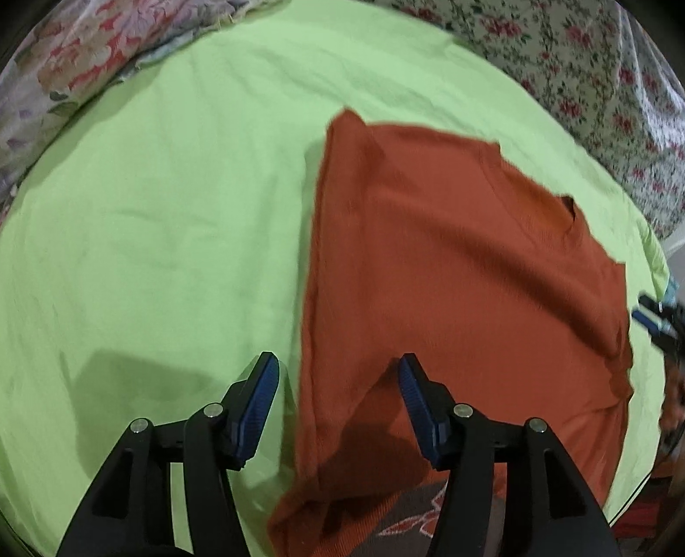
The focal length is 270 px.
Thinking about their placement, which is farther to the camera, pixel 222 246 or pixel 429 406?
pixel 222 246

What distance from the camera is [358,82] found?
0.629 ft

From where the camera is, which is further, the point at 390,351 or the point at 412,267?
the point at 412,267

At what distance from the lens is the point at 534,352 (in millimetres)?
157

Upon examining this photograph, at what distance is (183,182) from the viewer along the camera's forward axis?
13.7 centimetres

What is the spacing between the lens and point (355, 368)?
0.392 ft

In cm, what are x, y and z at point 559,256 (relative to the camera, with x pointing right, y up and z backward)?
(22.4, 2.6, -21.0)

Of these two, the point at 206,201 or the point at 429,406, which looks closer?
the point at 429,406

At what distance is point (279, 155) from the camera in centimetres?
15.9

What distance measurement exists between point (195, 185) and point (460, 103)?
25.8cm

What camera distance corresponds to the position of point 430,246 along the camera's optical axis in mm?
156

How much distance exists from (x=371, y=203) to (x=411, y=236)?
0.100ft

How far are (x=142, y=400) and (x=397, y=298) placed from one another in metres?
0.15

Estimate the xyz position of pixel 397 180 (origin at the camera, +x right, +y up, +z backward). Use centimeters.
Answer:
(3.6, 6.4, -16.5)

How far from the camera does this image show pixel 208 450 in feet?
0.17

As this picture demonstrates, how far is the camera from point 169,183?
13.4cm

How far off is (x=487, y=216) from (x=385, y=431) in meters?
0.17
